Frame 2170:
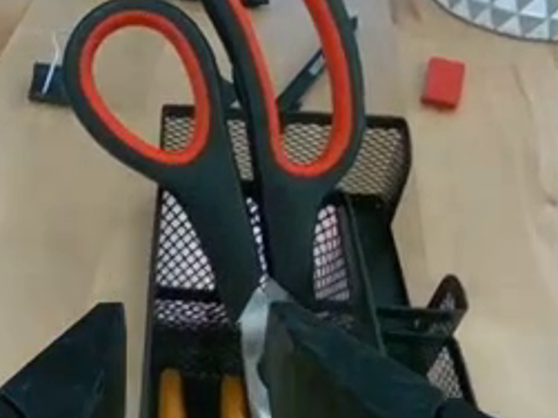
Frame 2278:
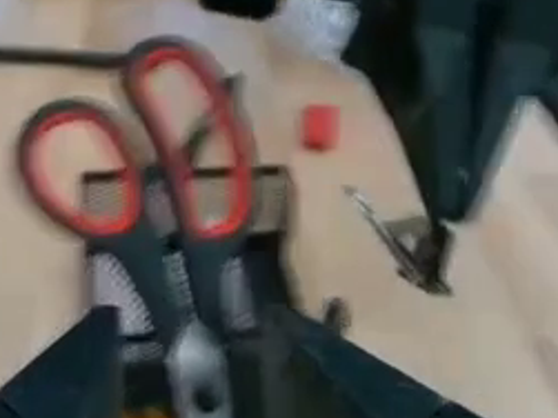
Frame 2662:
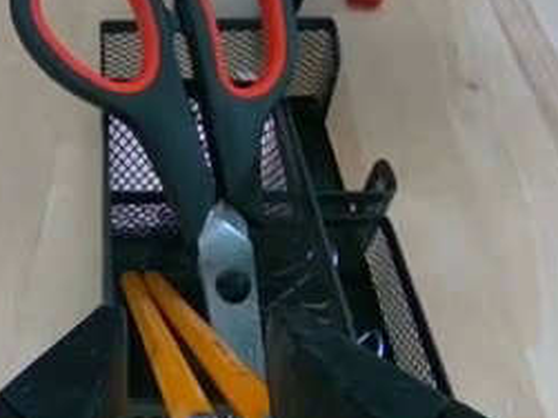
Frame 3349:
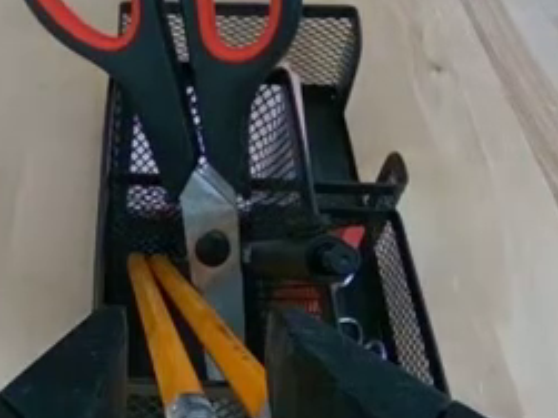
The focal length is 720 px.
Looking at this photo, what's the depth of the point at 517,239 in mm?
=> Approx. 334 millimeters.
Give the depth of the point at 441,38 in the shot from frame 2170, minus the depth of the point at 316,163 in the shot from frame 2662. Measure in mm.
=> 148 millimeters.
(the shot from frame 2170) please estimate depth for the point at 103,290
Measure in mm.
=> Approx. 292 millimeters.
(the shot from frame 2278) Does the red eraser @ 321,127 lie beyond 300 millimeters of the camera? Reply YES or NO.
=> YES.
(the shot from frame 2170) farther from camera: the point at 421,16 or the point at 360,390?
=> The point at 421,16.
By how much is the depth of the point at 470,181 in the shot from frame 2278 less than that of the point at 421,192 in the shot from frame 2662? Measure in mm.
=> 114 millimeters.
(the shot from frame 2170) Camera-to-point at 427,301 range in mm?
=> Approx. 323 millimeters.
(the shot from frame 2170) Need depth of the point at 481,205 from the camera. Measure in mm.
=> Approx. 376 millimeters.
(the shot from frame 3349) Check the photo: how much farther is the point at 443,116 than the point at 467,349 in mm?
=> Approx. 90 millimeters.
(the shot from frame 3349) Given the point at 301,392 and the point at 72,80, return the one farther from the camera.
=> The point at 72,80.
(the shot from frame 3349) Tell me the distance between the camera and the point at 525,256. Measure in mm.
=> Approx. 328 millimeters.
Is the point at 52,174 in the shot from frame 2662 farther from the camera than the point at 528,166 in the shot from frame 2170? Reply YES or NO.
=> NO.
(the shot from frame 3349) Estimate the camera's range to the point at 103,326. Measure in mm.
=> Approx. 94 millimeters.
